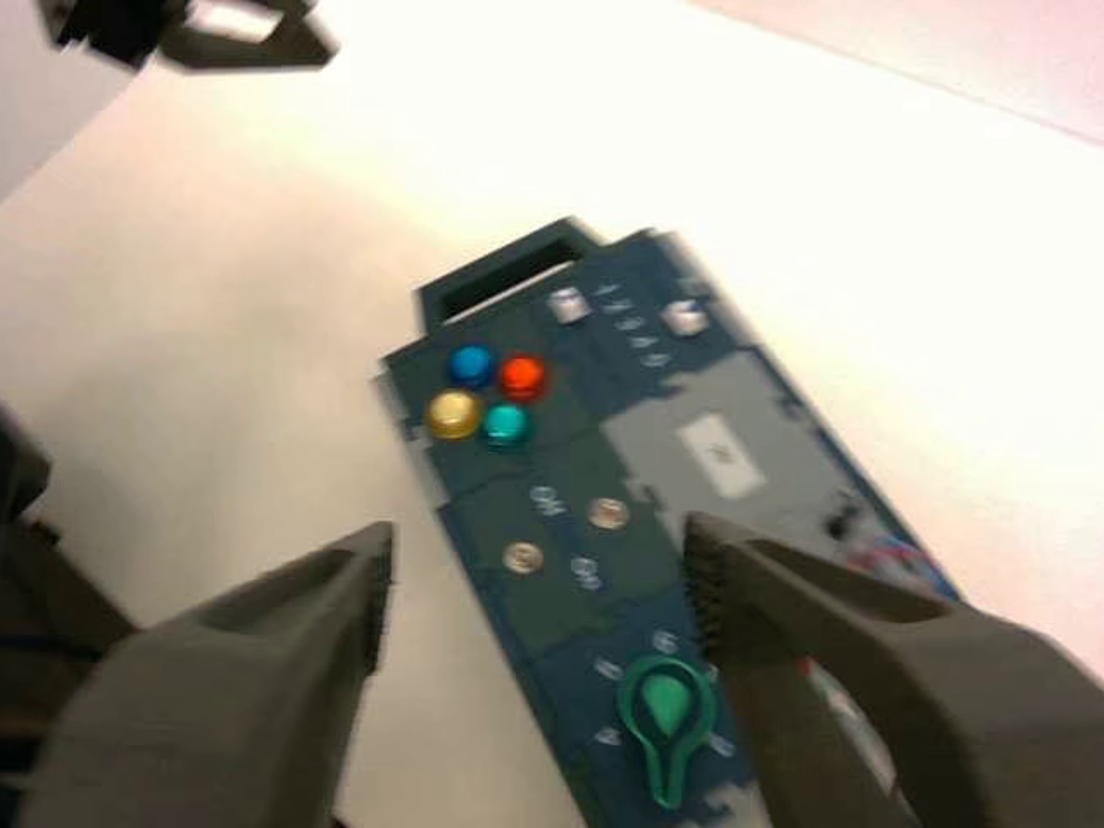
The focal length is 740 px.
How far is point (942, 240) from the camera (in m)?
0.546
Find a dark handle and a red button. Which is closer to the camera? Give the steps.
Dark handle: pixel (554, 245), depth ≈ 49.6 cm
Red button: pixel (525, 371), depth ≈ 44.3 cm
Depths: 44.3 < 49.6
Answer: red button
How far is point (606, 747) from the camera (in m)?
0.358
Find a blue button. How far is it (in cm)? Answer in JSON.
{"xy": [473, 363], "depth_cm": 45.1}
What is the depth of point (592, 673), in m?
0.374
